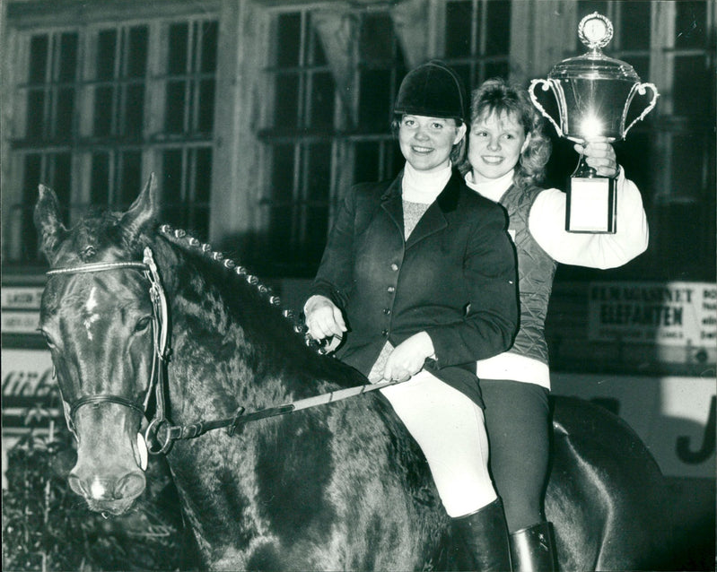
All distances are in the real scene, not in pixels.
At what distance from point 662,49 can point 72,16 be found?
17.0ft

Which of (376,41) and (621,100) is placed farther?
(376,41)

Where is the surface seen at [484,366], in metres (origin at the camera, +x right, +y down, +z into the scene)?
(0.42, 0.27, 3.05)

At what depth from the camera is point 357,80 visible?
762 centimetres

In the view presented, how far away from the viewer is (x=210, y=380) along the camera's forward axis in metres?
2.55

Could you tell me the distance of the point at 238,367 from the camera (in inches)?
103

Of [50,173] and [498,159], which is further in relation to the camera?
[50,173]

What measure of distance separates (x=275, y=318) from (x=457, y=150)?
852mm

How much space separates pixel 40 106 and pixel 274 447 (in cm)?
693

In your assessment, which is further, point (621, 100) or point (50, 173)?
point (50, 173)

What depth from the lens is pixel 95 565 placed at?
19.0ft

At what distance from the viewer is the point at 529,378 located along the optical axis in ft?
9.98

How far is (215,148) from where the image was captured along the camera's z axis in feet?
25.7

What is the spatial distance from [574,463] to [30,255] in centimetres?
609

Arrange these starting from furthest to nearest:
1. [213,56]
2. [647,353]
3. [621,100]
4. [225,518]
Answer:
[213,56] > [647,353] > [621,100] > [225,518]

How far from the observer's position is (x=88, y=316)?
2274mm

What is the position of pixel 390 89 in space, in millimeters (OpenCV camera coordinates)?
(266, -1620, 7503)

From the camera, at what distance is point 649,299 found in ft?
22.0

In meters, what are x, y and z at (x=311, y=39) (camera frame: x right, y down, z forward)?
(-0.40, -2.11, 7.80)

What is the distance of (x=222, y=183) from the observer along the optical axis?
7.81m

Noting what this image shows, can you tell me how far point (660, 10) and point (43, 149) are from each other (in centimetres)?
550

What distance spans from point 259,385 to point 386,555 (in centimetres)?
62

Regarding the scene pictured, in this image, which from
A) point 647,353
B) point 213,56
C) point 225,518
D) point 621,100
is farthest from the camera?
point 213,56
